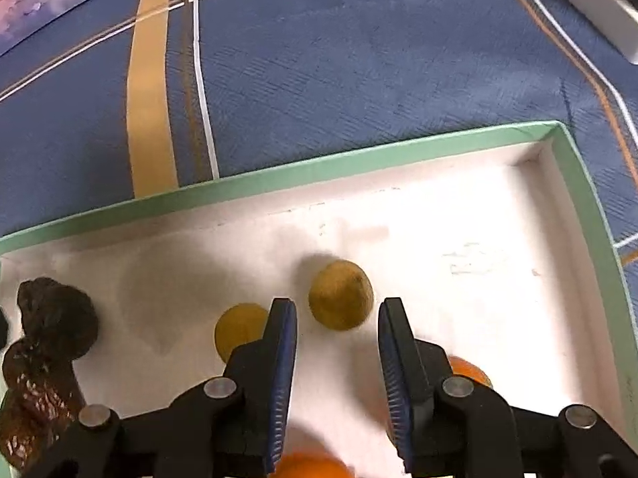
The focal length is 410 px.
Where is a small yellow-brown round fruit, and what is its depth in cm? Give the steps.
Pixel: (340, 293)
Edge pixels: (317, 320), (365, 273)
Size in pixels = √((365 - 317)² + (320 - 273)²) = 67 px
True size ≈ 2.4 cm
Distance from the camera = focal length × true size / size in pixels = 410 × 2.4 / 67 = 14.7 cm
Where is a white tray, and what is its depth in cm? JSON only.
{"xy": [486, 229], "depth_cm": 15.9}
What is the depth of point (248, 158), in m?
0.18
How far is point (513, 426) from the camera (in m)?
0.06
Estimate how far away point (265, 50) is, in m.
0.20
